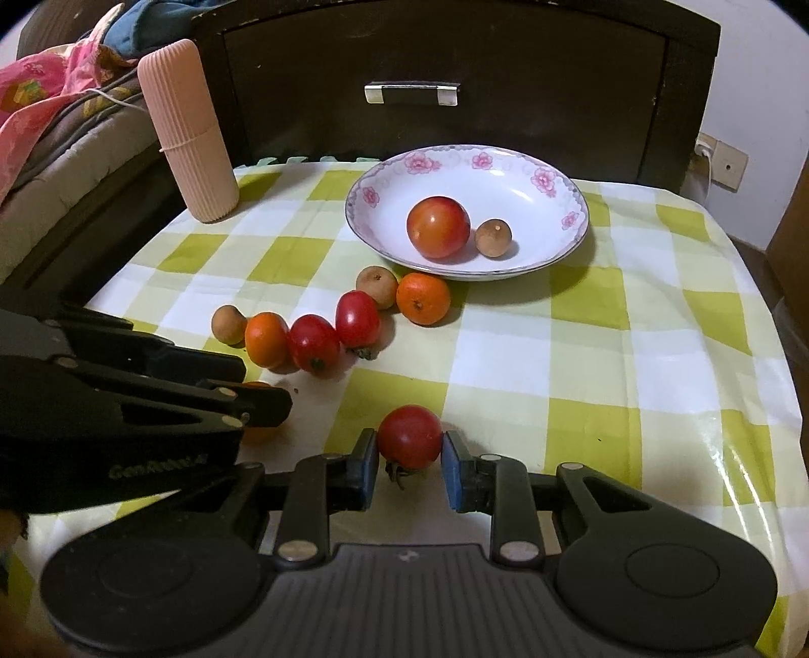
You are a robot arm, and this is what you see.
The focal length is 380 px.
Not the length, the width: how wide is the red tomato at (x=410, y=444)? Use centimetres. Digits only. 2.6
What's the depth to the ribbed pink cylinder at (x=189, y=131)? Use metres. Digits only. 0.252
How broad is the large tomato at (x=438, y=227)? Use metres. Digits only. 0.043
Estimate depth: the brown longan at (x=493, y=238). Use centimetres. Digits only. 24.4
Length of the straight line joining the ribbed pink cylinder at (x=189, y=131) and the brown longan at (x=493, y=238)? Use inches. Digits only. 11.0
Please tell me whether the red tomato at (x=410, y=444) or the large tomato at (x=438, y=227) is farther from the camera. large tomato
